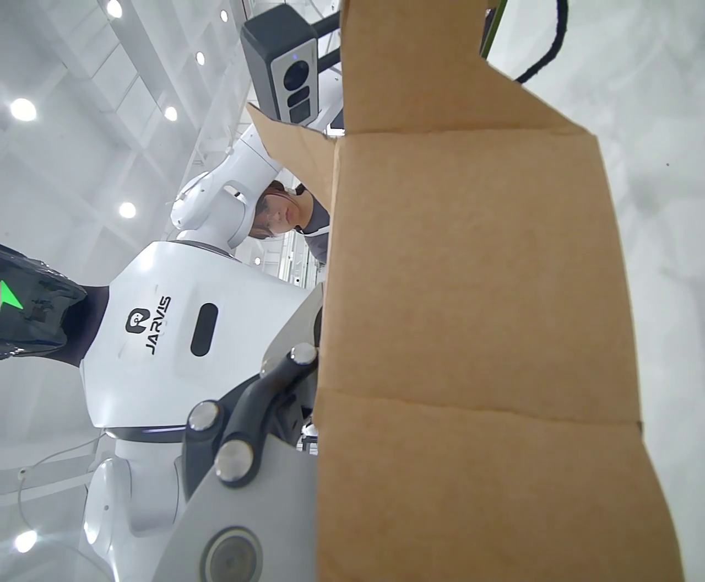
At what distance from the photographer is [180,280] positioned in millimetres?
352

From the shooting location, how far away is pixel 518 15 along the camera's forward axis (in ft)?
1.129

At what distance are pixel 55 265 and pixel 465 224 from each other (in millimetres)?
5184

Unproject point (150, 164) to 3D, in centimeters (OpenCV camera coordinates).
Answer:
(-322.6, -190.8, 426.2)

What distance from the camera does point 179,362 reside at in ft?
1.044

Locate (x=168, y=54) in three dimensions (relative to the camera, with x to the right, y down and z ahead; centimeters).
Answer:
(-300.0, -386.8, 423.2)

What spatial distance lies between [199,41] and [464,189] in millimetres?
7293

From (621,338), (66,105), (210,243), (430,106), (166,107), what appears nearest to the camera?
(621,338)

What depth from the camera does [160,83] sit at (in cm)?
438.1

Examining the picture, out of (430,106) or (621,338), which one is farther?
(430,106)

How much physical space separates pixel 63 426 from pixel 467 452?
5364mm

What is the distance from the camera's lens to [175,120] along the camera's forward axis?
4.753 m

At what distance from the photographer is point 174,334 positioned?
1.052 feet

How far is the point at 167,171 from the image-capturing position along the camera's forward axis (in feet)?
15.460

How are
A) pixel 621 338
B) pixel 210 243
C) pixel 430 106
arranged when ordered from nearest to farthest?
pixel 621 338, pixel 430 106, pixel 210 243

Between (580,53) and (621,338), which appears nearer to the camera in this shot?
(621,338)

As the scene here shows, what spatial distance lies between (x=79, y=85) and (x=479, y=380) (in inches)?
222.22

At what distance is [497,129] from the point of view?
6.6cm

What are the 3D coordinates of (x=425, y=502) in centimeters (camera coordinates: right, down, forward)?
(1.6, 4.2, 4.7)

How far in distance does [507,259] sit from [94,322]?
0.490 metres

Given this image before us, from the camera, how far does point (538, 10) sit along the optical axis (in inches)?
11.92

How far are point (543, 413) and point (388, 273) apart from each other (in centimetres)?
4.3
